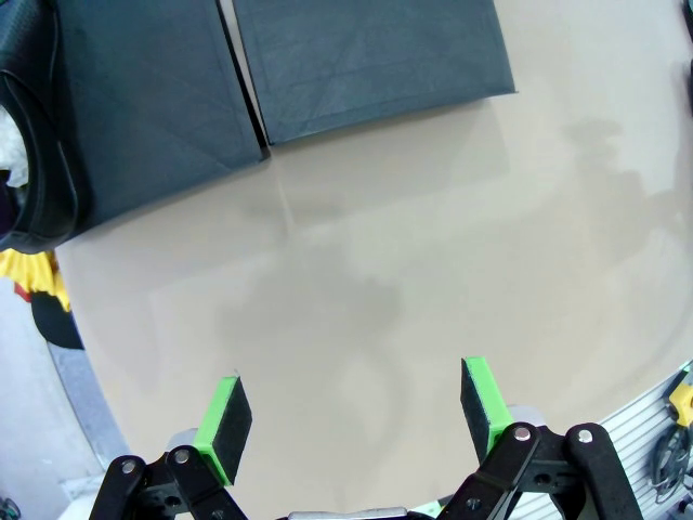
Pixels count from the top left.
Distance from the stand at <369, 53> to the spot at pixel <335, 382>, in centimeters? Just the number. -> 29.1
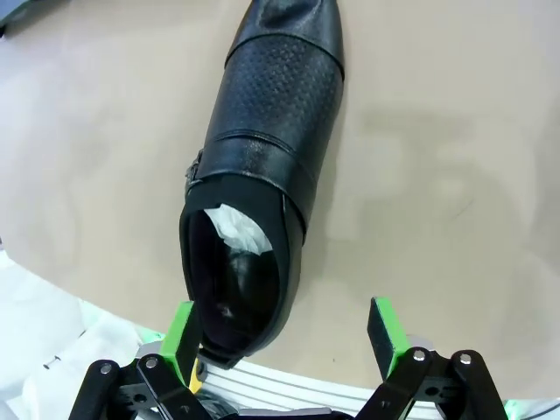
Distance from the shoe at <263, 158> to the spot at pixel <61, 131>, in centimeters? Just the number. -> 30.2
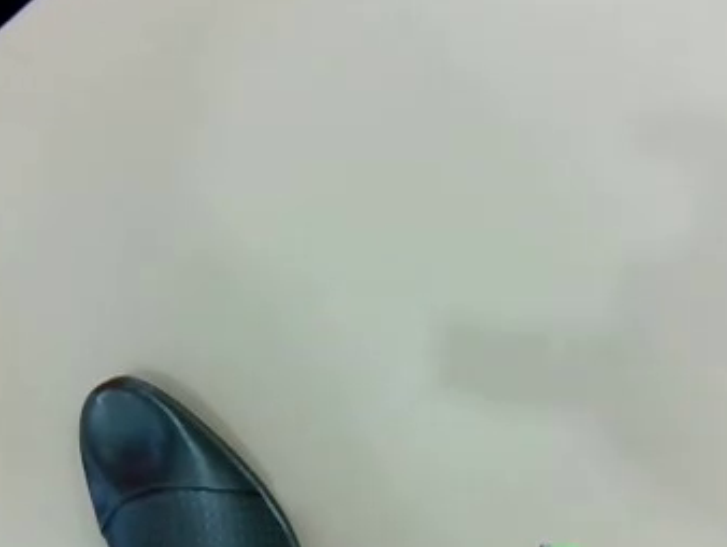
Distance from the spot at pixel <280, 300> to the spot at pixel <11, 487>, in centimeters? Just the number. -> 21.2
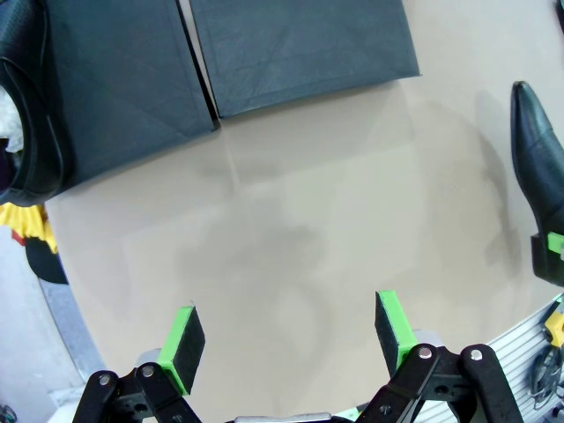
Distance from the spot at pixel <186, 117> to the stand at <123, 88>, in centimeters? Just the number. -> 7.0
